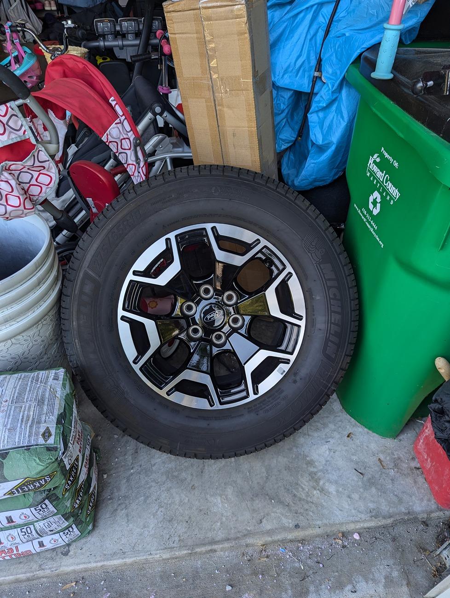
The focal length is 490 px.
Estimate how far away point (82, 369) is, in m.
1.33
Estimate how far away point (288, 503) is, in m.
1.32
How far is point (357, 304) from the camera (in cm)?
132.8
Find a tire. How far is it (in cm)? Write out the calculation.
Position in the image: (191, 211)
Endpoints: (61, 307), (356, 312)
Apparent span = sqrt((356 - 61)^2 + (312 - 307)^2) = 295 px
Physical span: about 79.0 cm
Depth = focal length * physical span / apparent span = 490 * 79.0 / 295 = 131.2 cm
